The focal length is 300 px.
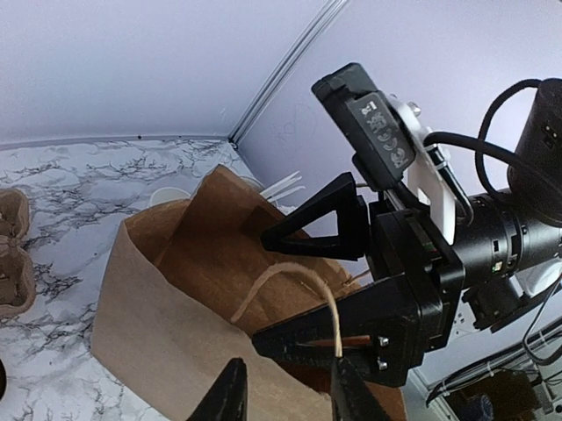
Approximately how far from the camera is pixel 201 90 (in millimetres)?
712

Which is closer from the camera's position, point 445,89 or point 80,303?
point 80,303

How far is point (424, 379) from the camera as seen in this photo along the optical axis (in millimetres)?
707

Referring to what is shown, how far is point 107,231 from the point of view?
46.5 cm

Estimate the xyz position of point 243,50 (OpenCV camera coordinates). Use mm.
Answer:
(-110, -427, 677)

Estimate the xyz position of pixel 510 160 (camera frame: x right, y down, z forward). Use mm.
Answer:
(113, -28, 119)

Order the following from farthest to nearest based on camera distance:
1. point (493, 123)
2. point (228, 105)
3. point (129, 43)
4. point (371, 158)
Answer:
point (228, 105), point (493, 123), point (129, 43), point (371, 158)

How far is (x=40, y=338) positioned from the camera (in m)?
0.287

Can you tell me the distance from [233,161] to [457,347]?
32.33 inches

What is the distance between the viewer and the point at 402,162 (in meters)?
0.116

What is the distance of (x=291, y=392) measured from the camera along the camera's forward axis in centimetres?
17.1

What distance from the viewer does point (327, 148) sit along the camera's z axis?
2.609 ft

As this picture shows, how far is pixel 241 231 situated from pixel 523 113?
25.51 inches

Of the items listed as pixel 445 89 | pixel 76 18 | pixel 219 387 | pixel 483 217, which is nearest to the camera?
pixel 219 387

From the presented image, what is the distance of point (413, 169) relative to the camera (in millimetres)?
136

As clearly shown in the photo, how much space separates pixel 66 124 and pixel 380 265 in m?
0.675

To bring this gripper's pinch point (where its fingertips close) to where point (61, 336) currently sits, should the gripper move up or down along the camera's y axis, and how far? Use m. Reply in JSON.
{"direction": "down", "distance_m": 0.116}

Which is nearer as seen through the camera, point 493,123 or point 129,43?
point 129,43

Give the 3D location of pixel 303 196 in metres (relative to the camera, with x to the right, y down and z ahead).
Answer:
(0.050, -0.057, 0.869)

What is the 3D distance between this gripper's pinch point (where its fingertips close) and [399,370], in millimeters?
62

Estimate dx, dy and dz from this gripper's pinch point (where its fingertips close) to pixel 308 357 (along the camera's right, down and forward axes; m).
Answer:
(0.010, 0.015, 0.039)

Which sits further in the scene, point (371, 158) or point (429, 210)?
point (429, 210)

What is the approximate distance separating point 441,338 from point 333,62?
778 millimetres

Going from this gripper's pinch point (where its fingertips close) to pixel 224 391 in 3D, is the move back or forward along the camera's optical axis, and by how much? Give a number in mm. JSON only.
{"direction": "back", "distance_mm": 23}

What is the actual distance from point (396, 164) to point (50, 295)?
1.551ft

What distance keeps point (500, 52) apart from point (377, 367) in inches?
28.43

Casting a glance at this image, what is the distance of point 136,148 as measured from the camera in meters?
0.638
